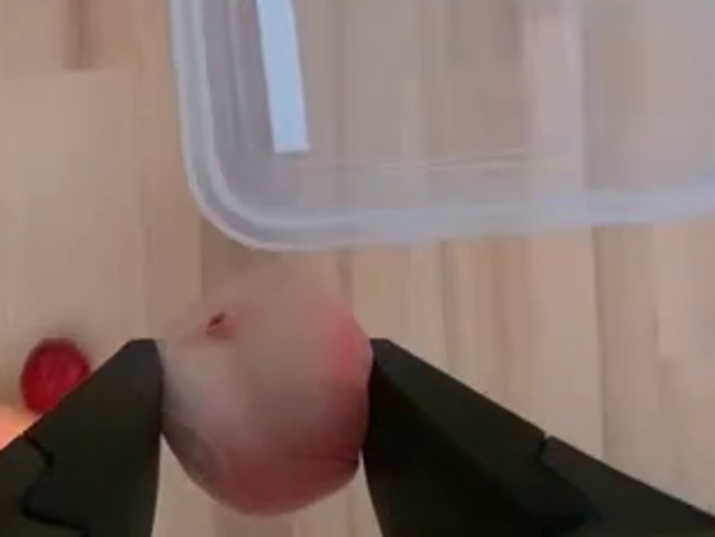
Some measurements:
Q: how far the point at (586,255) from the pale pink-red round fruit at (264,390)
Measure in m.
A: 0.224 m.
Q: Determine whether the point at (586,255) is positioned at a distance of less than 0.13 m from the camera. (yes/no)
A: No.
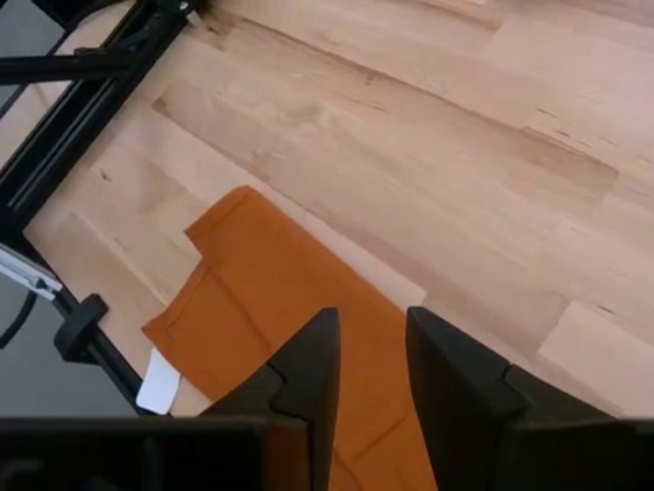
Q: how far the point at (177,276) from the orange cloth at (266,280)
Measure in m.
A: 0.098 m.
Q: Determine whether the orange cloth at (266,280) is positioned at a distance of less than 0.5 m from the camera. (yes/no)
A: Yes.
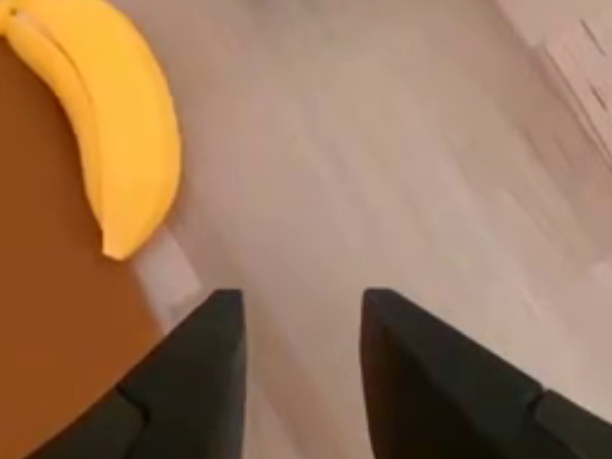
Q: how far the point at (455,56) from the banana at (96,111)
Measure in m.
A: 0.126 m.
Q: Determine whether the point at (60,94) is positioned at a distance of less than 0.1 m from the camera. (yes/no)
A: No.
